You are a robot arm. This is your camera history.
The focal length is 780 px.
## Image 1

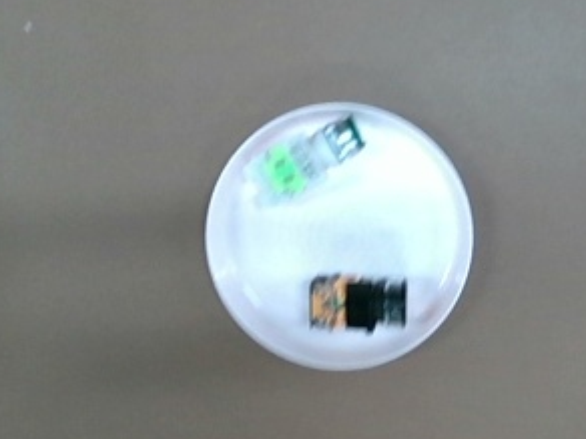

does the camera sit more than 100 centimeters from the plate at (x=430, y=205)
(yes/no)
no

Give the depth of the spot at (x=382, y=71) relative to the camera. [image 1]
53.7 centimeters

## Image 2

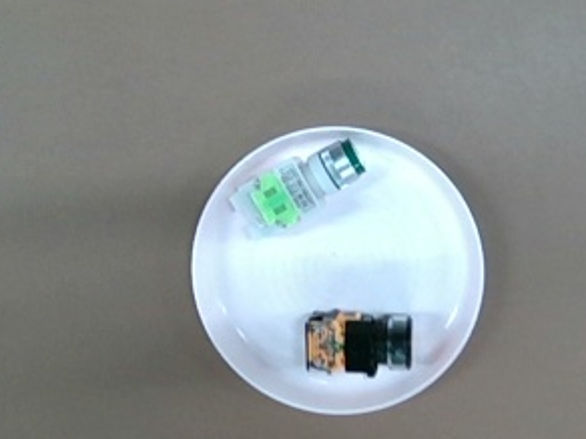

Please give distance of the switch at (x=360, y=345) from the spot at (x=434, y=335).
5.3 centimeters

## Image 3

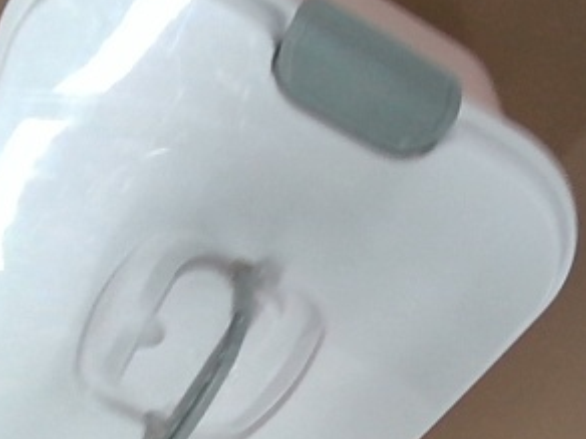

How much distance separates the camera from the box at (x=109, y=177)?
31.1 centimeters

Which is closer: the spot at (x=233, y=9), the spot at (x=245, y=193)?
the spot at (x=233, y=9)

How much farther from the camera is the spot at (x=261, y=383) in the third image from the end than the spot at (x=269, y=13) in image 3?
30.9 centimeters

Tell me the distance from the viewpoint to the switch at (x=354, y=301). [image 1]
53.6 centimeters

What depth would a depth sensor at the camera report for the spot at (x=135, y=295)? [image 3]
35.0 centimeters

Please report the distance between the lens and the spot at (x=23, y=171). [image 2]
53.0 centimeters

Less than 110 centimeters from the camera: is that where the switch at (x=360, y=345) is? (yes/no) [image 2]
yes

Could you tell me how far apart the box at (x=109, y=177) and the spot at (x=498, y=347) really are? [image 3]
17.9 centimeters

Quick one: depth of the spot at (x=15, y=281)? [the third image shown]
35.2 centimeters

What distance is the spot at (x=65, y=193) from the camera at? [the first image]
58.0 centimeters

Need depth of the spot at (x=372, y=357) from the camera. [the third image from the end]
54.5 centimeters

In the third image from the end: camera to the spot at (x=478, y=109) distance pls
53.0 centimeters

